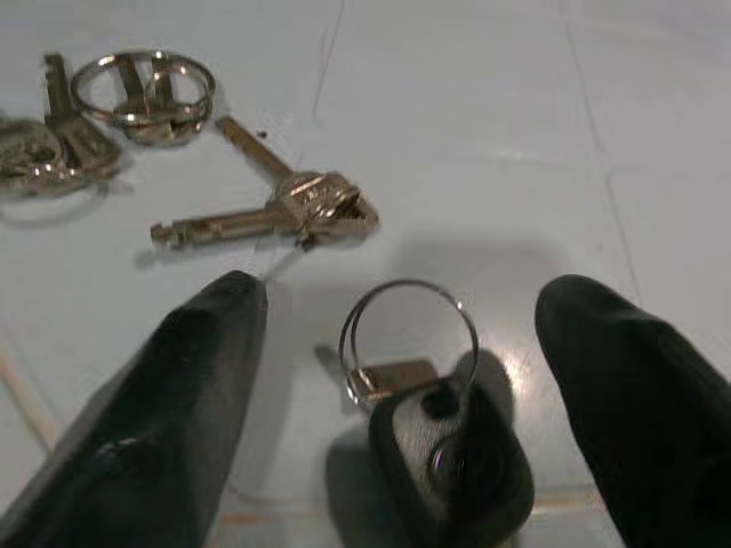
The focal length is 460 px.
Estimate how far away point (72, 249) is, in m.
0.111
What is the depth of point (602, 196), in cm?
16.0
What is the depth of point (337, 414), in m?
0.100
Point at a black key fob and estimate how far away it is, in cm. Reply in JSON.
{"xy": [452, 473], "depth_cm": 8.9}
